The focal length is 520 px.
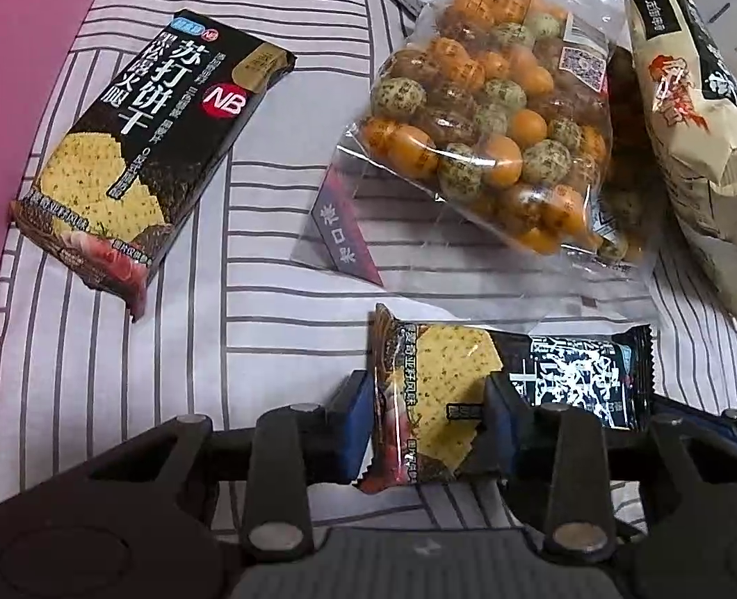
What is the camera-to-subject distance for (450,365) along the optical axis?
163mm

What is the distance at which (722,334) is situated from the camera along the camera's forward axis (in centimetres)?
23.8

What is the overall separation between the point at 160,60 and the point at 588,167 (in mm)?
166

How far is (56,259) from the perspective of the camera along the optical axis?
149 millimetres

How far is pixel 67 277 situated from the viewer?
5.85 inches

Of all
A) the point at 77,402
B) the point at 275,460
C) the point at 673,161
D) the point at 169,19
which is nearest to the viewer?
the point at 275,460

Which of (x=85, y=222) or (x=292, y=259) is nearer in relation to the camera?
(x=85, y=222)

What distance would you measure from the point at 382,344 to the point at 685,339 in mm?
164

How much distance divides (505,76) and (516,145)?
3.7 centimetres

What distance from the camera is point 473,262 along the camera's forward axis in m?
0.197

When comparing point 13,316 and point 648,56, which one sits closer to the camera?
point 13,316

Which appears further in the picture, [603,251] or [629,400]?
[603,251]

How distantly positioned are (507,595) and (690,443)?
2.32 inches

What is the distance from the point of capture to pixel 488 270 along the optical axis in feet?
0.649

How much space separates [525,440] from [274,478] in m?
0.057

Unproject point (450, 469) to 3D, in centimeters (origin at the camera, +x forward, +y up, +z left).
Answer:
(15.4, -5.3, -2.4)

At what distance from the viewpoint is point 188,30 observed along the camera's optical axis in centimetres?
18.3

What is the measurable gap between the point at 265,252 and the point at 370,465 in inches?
3.06

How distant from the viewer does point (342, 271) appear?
0.591ft

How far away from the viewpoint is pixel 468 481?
0.162 m

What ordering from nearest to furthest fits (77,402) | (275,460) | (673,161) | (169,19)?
(275,460) → (77,402) → (673,161) → (169,19)

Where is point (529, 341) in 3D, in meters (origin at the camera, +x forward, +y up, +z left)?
(0.175, -0.015, -0.056)

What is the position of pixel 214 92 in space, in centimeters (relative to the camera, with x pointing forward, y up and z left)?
(17.6, 7.5, 5.9)
